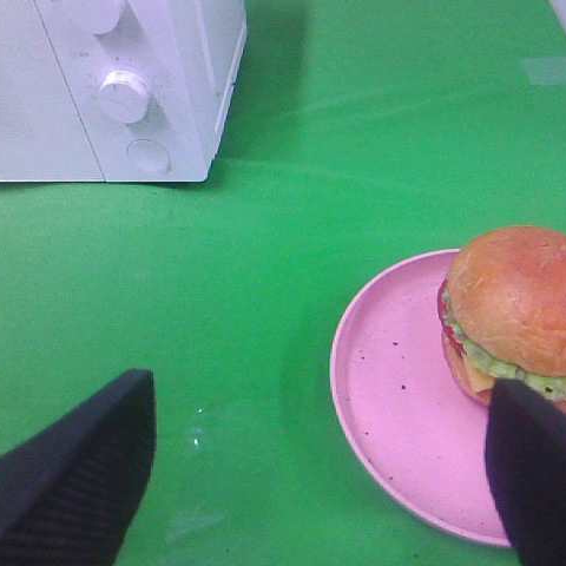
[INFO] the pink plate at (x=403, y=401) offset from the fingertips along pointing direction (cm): 22.6
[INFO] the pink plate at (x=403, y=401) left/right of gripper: right
